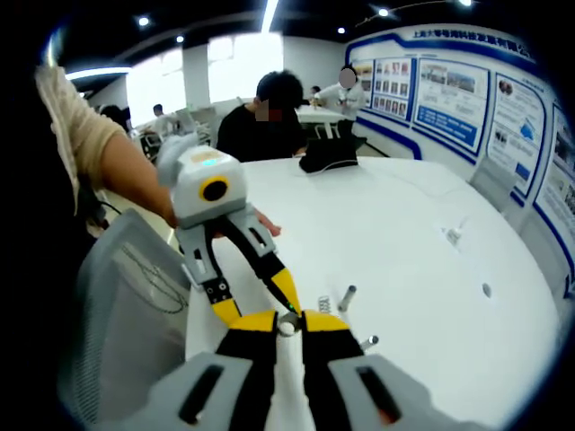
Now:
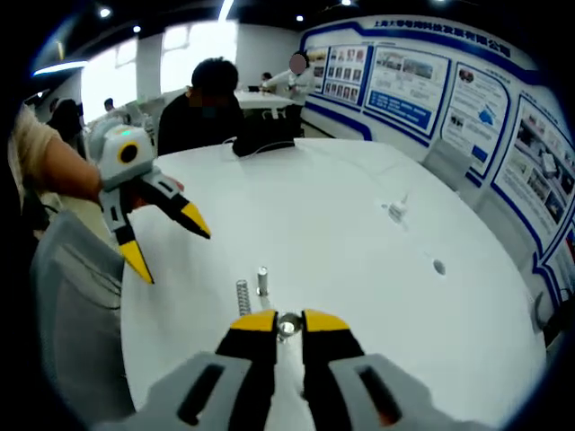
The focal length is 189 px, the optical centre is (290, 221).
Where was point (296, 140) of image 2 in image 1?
[358, 159]
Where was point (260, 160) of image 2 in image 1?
[327, 177]
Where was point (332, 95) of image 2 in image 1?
[381, 110]
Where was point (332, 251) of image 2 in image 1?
[402, 273]
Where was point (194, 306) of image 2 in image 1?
hidden
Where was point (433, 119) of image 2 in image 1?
[479, 136]
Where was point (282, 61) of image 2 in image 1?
[328, 73]
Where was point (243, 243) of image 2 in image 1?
[322, 261]
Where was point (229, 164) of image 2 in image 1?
[298, 180]
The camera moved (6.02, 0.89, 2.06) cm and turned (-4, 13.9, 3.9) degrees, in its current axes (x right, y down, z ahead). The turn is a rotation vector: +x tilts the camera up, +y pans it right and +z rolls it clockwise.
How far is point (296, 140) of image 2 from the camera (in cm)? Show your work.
In image 1: (358, 159)
Lens distortion: too large to triangulate
Estimated depth ≈ 72.6 cm
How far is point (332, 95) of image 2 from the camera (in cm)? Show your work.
In image 1: (381, 110)
Lens distortion: too large to triangulate
Estimated depth ≈ 281.7 cm
